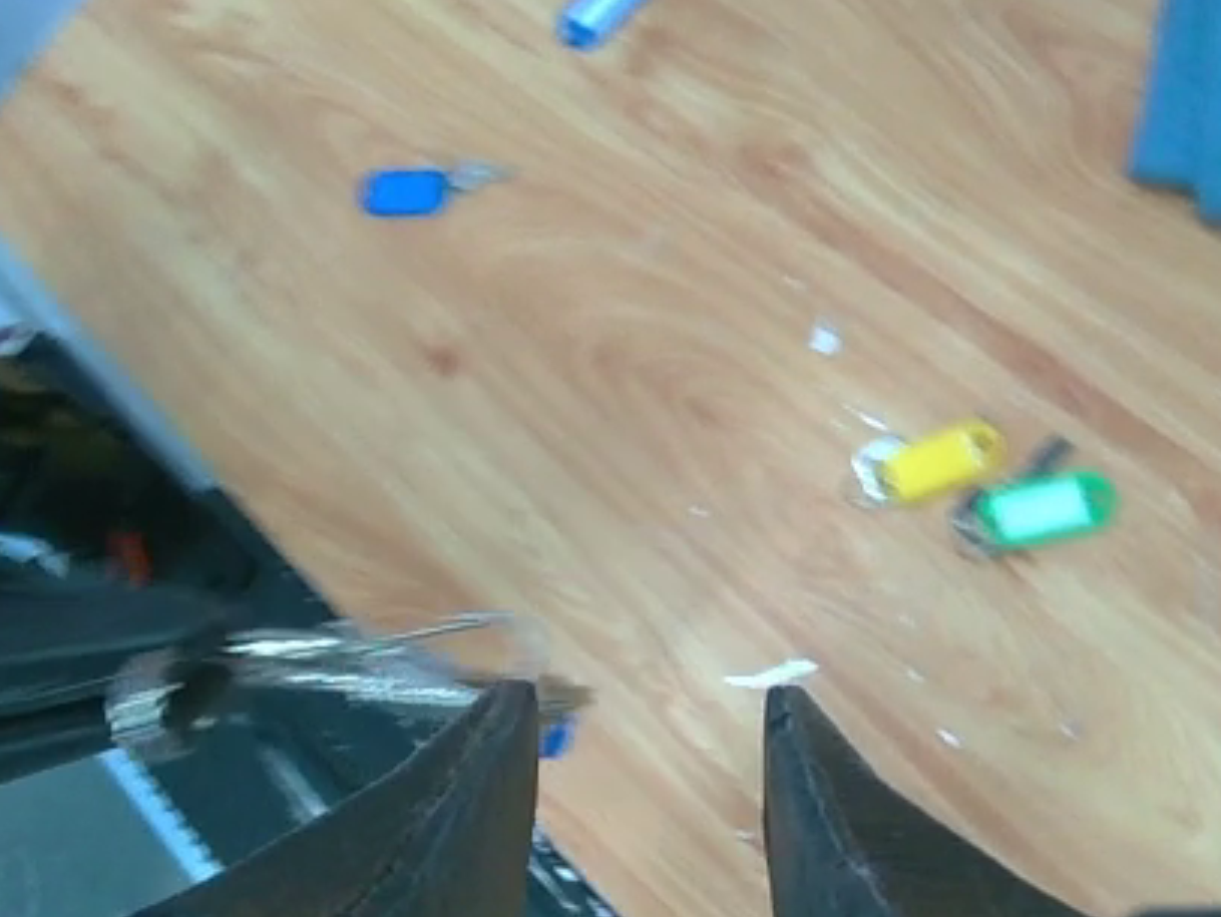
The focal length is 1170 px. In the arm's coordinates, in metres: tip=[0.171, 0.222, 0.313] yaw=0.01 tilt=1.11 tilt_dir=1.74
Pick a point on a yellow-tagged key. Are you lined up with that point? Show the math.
Yellow-tagged key: pixel (957, 455)
Going straight down, the gripper lands at: (922, 784)
Gap right in the image ≈ 0.019 m
Gap up in the image ≈ 0.123 m
Image right, in the arm's axes = (cos(yaw), sin(yaw)) = (cos(0.01), sin(0.01)) = (1.000, 0.010)
Image up, in the arm's axes = (-sin(yaw), cos(yaw)) = (-0.010, 1.000)
Move = gap right × image right + gap up × image up = 0.019 × (1.000, 0.010) + 0.123 × (-0.010, 1.000) = (0.018, 0.123) m
New position = tip + move = (0.171, 0.222) + (0.018, 0.123) = (0.189, 0.345) m
Length of the move = √(0.018² + 0.123²) = 0.124 m
Lined up (within 0.02 m)? 0.124 ≥ 0.02, so no
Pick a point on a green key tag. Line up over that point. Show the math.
Green key tag: pixel (1072, 506)
Going straight down, the gripper lands at: (922, 784)
Gap right in the image ≈ 0.060 m
Gap up in the image ≈ 0.098 m
Image right, in the arm's axes = (cos(yaw), sin(yaw)) = (cos(0.01), sin(0.01)) = (1.000, 0.010)
Image up, in the arm's axes = (-sin(yaw), cos(yaw)) = (-0.010, 1.000)
Move = gap right × image right + gap up × image up = 0.060 × (1.000, 0.010) + 0.098 × (-0.010, 1.000) = (0.059, 0.099) m
New position = tip + move = (0.171, 0.222) + (0.059, 0.099) = (0.230, 0.321) m
Length of the move = √(0.059² + 0.099²) = 0.115 m
Lined up to begin with (within 0.02 m)? 0.115 ≥ 0.02, so no
